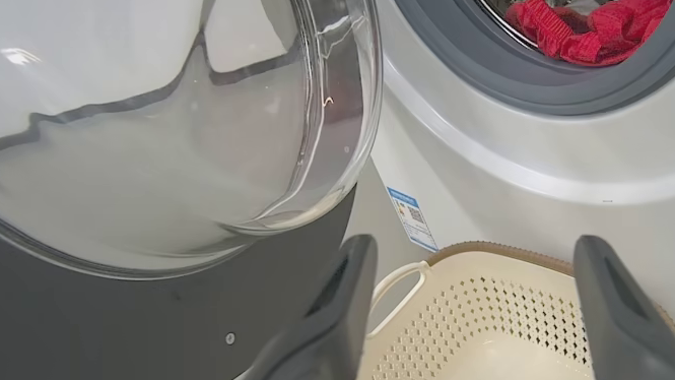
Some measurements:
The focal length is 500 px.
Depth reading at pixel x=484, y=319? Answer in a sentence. From where the picture was taken, pixel x=484, y=319 is about 56.8 centimeters away.
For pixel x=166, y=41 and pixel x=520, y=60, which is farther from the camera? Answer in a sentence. Of the two, pixel x=166, y=41 and pixel x=520, y=60, the farther is pixel x=520, y=60.
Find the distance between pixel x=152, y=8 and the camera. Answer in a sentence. From the viewpoint of this photo, pixel x=152, y=8 is 26.3 centimeters away.
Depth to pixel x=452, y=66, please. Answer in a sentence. The distance between the lens and pixel x=452, y=66 is 45.1 centimeters.
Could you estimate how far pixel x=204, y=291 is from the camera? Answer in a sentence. The camera sees pixel x=204, y=291 at a depth of 33.2 centimeters.
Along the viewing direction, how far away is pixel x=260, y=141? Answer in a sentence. The range from the camera to pixel x=260, y=141 is 31.3 centimeters.
